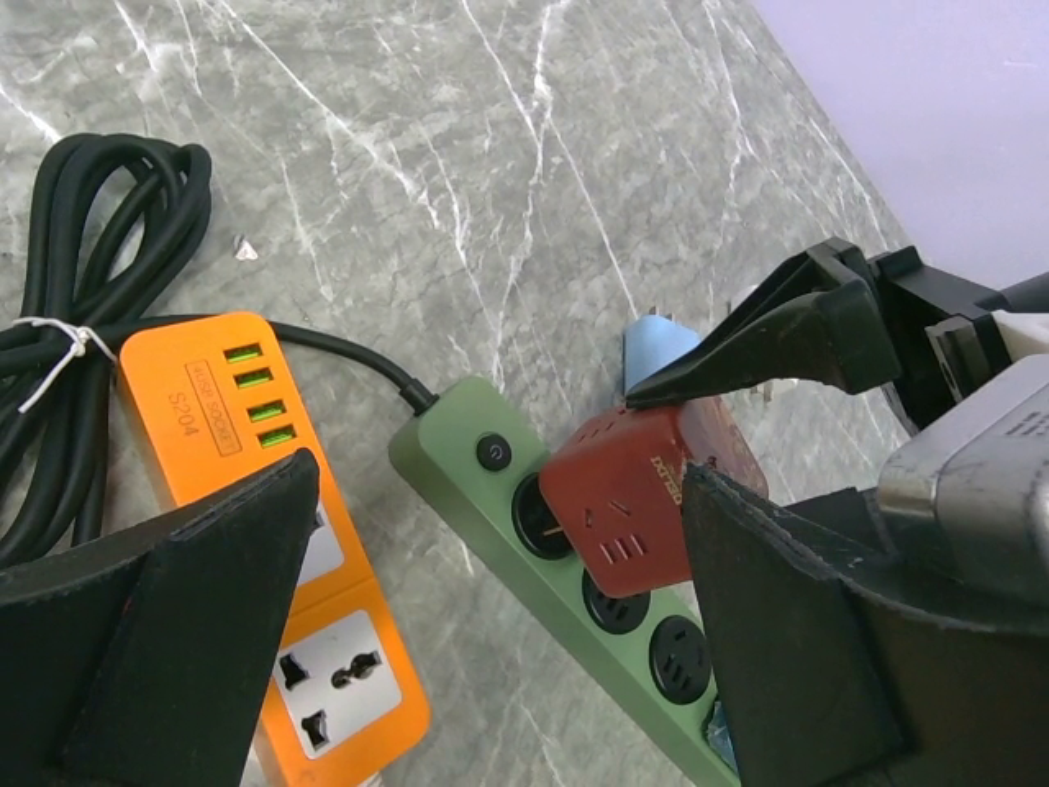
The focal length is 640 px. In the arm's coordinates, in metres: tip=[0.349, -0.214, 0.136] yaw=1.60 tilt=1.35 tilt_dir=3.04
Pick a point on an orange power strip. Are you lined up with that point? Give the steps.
Orange power strip: at (208, 386)
Where the gripper would land if lowered vertically: (366, 543)
Gap right in the image: about -0.060 m
Gap up in the image: about 0.044 m
Image right, in the arm's axes = (cos(yaw), sin(yaw)) = (cos(1.60), sin(1.60)) = (-0.029, 1.000)
Image up, in the arm's axes = (-sin(yaw), cos(yaw)) = (-1.000, -0.029)
Move = gap right * image right + gap up * image up = -0.060 * (-0.029, 1.000) + 0.044 * (-1.000, -0.029) = (-0.042, -0.061) m
Goal = tip + move = (0.349, -0.214) + (-0.042, -0.061) = (0.307, -0.275) m
Length of the move = sqrt((-0.042)^2 + (-0.061)^2) = 0.074 m
Lined up (within 0.02 m)? 0.074 >= 0.02, so no
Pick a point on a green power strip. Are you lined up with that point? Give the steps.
Green power strip: at (435, 451)
Where the gripper would land if lowered vertically: (366, 543)
Gap right in the image: about 0.023 m
Gap up in the image: about 0.039 m
Image right, in the arm's axes = (cos(yaw), sin(yaw)) = (cos(1.60), sin(1.60)) = (-0.029, 1.000)
Image up, in the arm's axes = (-sin(yaw), cos(yaw)) = (-1.000, -0.029)
Move = gap right * image right + gap up * image up = 0.023 * (-0.029, 1.000) + 0.039 * (-1.000, -0.029) = (-0.040, 0.022) m
Goal = tip + move = (0.349, -0.214) + (-0.040, 0.022) = (0.309, -0.192) m
Length of the move = sqrt((-0.040)^2 + 0.022^2) = 0.046 m
Lined up (within 0.02 m)? 0.046 >= 0.02, so no
